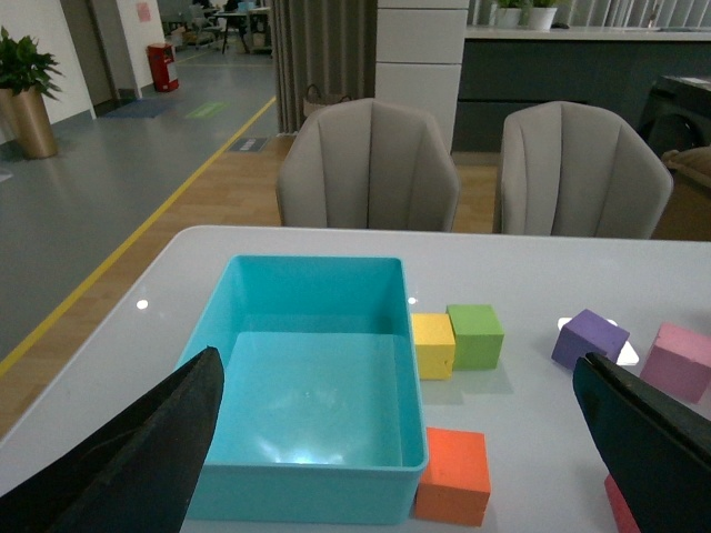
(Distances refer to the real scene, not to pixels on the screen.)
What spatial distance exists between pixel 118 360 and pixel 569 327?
59.7 cm

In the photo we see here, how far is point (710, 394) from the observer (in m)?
0.535

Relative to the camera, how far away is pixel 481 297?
73.4cm

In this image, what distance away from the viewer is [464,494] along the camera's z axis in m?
0.381

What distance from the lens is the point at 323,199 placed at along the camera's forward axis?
1004 millimetres

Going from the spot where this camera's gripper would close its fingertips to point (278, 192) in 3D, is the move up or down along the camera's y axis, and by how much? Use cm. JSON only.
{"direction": "up", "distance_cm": 19.9}

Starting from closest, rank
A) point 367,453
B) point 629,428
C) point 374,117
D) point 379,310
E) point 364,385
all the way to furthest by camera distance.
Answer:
point 629,428 → point 367,453 → point 364,385 → point 379,310 → point 374,117

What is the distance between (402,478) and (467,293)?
0.435 m

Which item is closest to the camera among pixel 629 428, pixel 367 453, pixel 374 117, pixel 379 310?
pixel 629 428

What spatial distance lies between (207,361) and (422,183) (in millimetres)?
933

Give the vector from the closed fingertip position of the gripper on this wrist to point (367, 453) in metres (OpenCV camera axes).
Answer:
(0.004, 0.172, 0.371)

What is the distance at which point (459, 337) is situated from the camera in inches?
21.33

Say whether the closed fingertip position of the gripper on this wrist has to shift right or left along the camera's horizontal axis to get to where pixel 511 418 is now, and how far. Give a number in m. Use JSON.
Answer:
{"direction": "right", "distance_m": 0.174}

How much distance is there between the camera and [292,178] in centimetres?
97.0

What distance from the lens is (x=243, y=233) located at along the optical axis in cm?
95.5

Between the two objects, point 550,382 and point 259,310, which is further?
point 259,310

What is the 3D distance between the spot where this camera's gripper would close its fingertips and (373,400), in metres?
0.453

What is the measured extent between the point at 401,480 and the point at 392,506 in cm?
4.5

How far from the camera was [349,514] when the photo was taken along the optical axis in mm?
395

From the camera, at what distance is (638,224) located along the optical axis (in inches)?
38.77

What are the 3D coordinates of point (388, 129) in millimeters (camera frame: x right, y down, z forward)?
(73, -317, 978)

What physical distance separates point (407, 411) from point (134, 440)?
0.419 m

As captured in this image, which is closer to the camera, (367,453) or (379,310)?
(367,453)

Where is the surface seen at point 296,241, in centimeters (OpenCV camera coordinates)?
(-12.5, -6.7, 94.7)

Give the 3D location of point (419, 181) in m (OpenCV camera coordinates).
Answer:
(0.143, -0.202, 0.983)

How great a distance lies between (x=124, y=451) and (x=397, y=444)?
0.451 metres

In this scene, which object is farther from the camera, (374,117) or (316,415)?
(374,117)
